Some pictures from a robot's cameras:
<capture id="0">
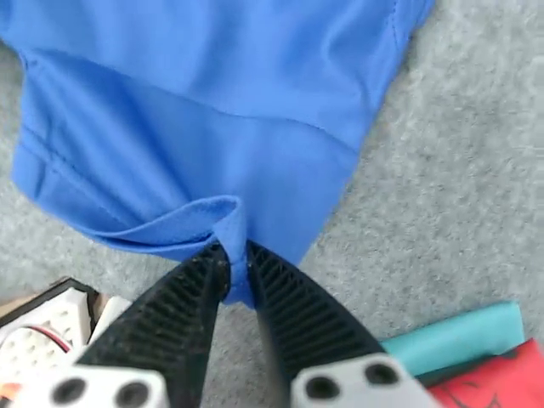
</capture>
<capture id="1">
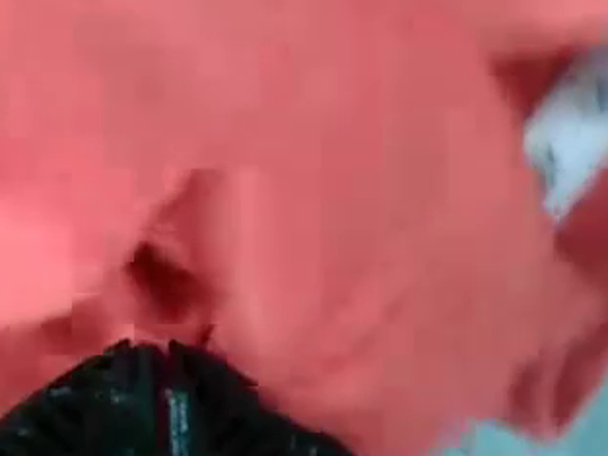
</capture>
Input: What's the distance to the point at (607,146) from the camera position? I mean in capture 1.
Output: Depth: 4.8 inches.
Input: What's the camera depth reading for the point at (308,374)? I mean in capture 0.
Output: The point at (308,374) sits about 3.0 inches away.
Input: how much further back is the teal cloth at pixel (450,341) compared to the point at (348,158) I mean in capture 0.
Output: 1.4 inches behind.
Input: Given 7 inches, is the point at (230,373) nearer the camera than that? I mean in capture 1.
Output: yes
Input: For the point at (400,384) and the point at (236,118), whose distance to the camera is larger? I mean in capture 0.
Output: Looks like the point at (236,118).
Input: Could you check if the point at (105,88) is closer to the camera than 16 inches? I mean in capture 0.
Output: yes
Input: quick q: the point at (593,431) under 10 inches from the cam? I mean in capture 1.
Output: yes
